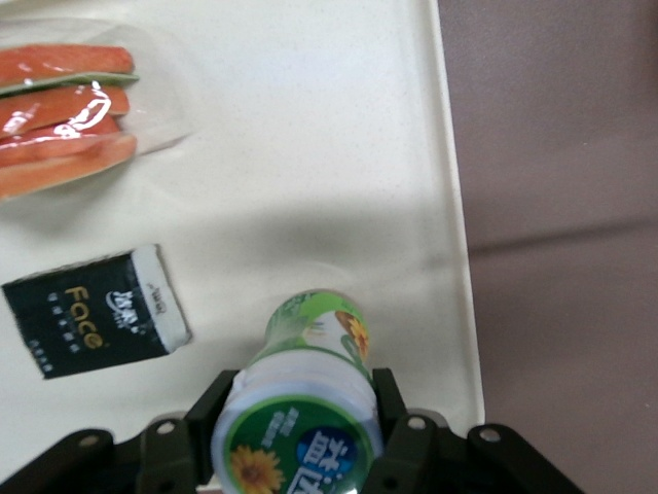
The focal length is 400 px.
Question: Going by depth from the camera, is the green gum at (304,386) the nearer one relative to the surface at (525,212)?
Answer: yep

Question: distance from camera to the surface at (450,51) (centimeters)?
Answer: 17.3 cm

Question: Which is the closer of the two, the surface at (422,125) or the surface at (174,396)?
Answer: the surface at (422,125)

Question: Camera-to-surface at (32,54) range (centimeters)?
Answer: 14.6 cm

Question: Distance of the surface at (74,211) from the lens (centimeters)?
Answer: 20.5 cm

